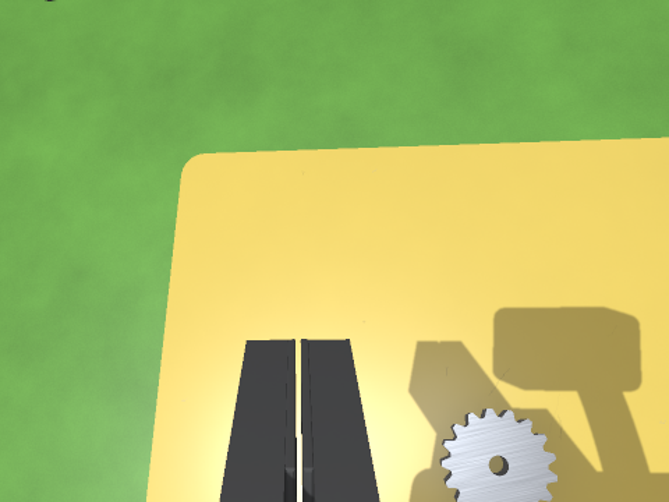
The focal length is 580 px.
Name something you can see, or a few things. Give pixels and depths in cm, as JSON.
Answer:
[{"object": "gear", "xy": [503, 441], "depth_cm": 23.9}]

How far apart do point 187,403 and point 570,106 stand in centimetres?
23.3

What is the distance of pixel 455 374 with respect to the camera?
0.262 metres

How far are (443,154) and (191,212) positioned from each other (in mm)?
131

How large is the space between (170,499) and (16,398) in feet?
0.316

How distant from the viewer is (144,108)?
1.049 ft

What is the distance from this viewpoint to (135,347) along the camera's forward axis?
282 mm

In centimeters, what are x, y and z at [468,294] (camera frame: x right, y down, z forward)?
(6.1, 2.0, 27.1)

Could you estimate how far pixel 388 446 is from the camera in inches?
10.11

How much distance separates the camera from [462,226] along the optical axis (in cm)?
28.0

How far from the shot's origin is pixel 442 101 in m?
0.300

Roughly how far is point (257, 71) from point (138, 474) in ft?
0.703

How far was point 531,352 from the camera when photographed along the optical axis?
26.1 centimetres

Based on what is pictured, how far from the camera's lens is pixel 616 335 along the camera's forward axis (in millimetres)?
259

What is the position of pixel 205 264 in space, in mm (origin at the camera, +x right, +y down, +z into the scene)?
(-65, 7, 290)
